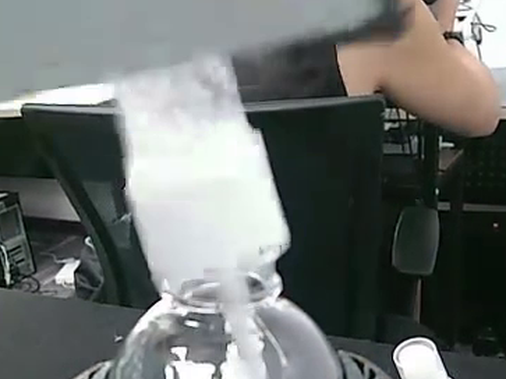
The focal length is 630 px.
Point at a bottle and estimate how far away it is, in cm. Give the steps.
Pixel: (241, 368)
Edge pixels: (131, 331), (321, 331)
Size in pixels = 321 − 131 = 190 px
Physical size ≈ 3.6 cm
Depth = focal length × physical size / size in pixels = 630 × 3.6 / 190 = 11.9 cm
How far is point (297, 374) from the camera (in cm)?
11.4
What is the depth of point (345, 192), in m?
0.797
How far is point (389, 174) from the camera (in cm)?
126.0
